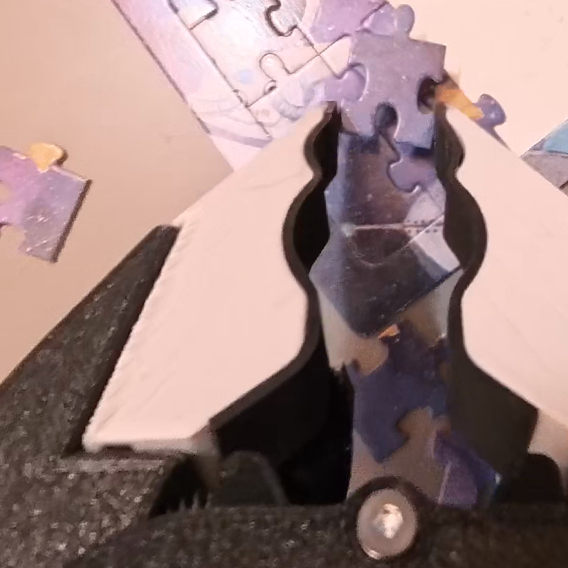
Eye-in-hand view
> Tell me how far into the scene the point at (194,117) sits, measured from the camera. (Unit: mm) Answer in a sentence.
Looking through the camera, the point at (194,117) is about 174 mm away.
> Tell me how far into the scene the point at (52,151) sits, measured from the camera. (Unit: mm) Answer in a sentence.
Looking through the camera, the point at (52,151) is about 186 mm away.
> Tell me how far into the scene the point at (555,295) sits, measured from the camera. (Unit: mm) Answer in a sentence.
Looking through the camera, the point at (555,295) is about 77 mm away.
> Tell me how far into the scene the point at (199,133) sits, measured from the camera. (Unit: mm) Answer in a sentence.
Looking through the camera, the point at (199,133) is about 174 mm away.
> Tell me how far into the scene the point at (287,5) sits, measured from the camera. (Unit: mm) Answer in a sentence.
Looking through the camera, the point at (287,5) is about 164 mm away.
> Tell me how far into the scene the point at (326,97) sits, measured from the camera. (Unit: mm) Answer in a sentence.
Looking through the camera, the point at (326,97) is about 163 mm away.
